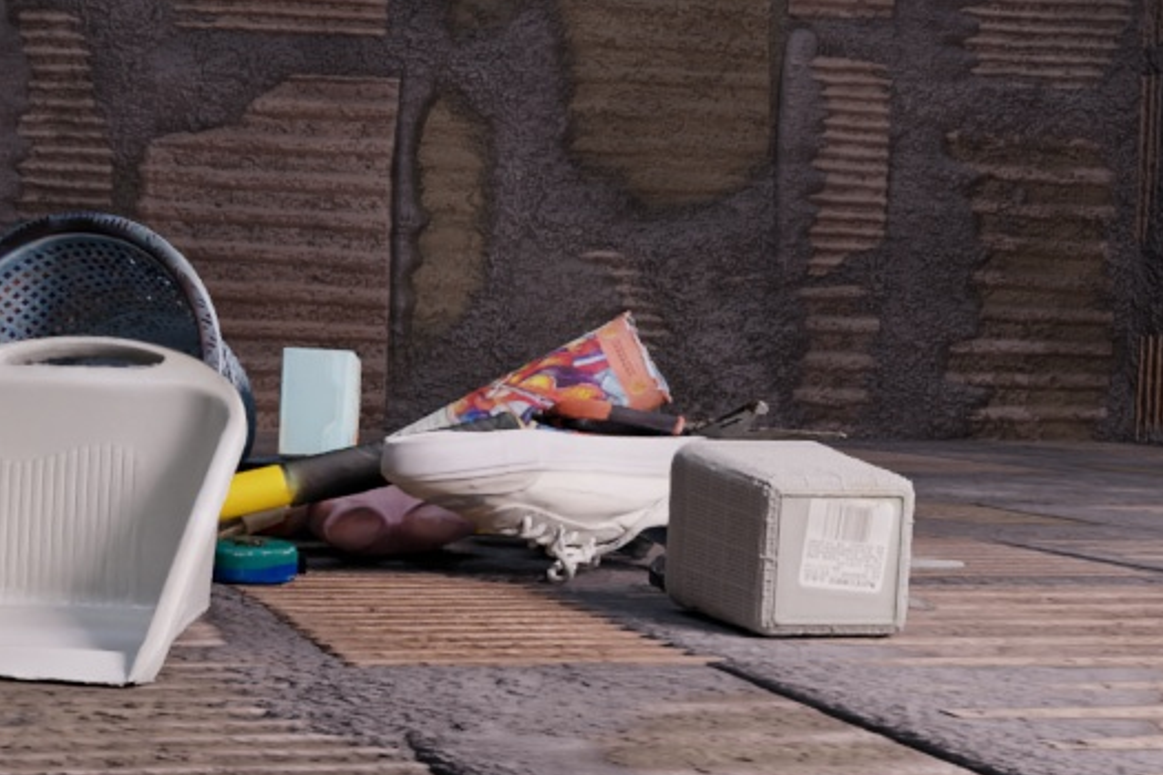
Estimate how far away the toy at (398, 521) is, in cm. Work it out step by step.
Edge pixels: (303, 531), (456, 514)
True span ≈ 10.0 cm
Span in pixels = √((456 - 303)² + (531 - 514)²) = 154 px
Focal length ≈ 2030 px
Distance from the camera = focal length · true span / span in pixels = 2030 · 10.0 / 154 = 131.8 cm
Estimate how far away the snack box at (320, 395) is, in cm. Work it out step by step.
Edge pixels: (315, 347), (315, 455)
True span ≈ 7.8 cm
Span in pixels = 455 - 347 = 108 px
Distance from the camera = focal length · true span / span in pixels = 2030 · 7.8 / 108 = 146.6 cm
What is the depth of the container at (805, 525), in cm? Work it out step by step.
Edge pixels: (668, 538), (912, 538)
True span ≈ 12.3 cm
Span in pixels = 912 - 668 = 244 px
Distance from the camera = focal length · true span / span in pixels = 2030 · 12.3 / 244 = 102.3 cm
